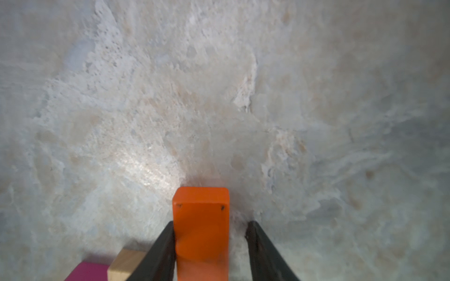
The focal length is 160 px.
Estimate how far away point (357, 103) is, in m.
0.08
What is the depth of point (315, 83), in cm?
8.2
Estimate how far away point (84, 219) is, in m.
0.10
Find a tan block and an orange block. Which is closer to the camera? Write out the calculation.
Tan block: at (127, 260), depth ≈ 9.9 cm
Orange block: at (200, 205), depth ≈ 7.7 cm
Compare the depths: 7.7 < 9.9
Closer: orange block
